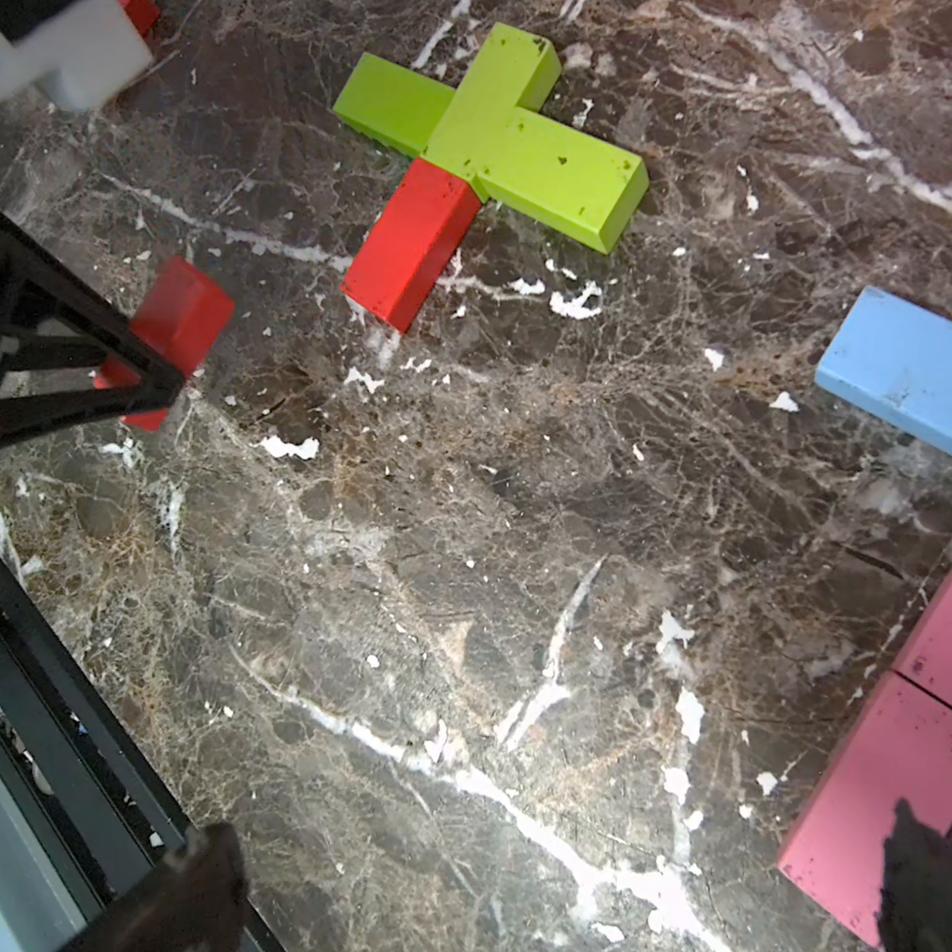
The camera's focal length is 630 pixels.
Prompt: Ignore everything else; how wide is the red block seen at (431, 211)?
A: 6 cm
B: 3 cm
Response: B: 3 cm

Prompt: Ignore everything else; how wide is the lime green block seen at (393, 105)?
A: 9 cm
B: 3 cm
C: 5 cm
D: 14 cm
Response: B: 3 cm

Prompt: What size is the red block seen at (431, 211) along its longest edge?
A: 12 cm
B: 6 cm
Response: B: 6 cm

